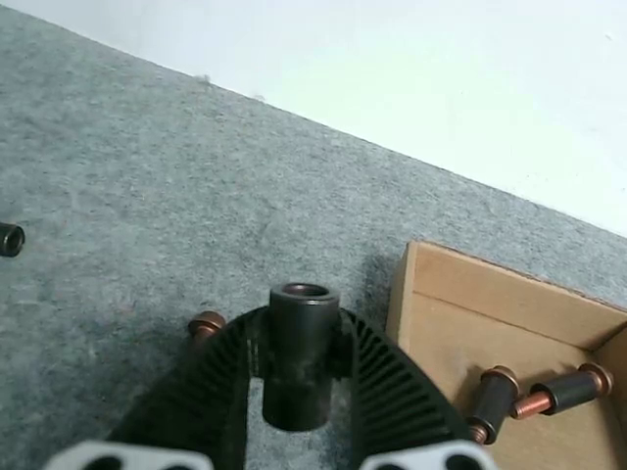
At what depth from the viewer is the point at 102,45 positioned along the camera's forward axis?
47.2cm

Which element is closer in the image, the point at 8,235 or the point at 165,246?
the point at 8,235

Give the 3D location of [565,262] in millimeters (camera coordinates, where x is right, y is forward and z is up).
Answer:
(202, 374, -23)

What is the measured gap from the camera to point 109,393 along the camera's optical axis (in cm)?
20.0

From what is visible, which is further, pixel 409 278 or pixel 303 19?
pixel 303 19

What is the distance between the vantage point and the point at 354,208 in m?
0.360

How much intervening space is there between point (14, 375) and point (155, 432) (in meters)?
0.164

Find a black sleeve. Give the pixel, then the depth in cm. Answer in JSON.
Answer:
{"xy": [296, 365], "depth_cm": 11.6}

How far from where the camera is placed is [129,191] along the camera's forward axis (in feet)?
1.011

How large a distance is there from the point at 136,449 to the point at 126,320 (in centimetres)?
17.8

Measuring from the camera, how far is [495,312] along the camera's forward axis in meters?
0.294

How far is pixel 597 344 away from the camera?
0.291m

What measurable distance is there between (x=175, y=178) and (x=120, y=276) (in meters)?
0.105

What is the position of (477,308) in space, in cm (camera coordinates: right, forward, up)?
(10.1, 29.5, -4.9)

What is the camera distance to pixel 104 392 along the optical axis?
0.200 metres

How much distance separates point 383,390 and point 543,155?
0.398 metres

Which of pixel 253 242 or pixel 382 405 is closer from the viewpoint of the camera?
pixel 382 405

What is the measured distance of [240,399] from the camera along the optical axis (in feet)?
0.303
